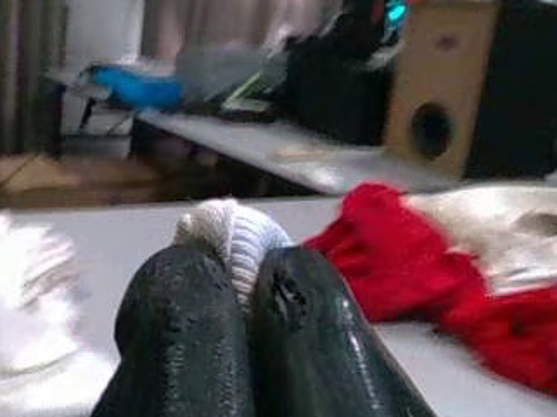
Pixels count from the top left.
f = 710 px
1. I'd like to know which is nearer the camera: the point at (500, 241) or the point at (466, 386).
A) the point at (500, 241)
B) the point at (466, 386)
B) the point at (466, 386)
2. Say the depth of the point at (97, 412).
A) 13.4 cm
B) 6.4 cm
B) 6.4 cm
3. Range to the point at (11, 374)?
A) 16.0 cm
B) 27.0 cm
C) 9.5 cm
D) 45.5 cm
D) 45.5 cm
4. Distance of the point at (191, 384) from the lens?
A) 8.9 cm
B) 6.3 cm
B) 6.3 cm
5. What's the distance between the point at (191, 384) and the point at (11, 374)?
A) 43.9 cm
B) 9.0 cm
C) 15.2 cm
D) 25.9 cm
A) 43.9 cm
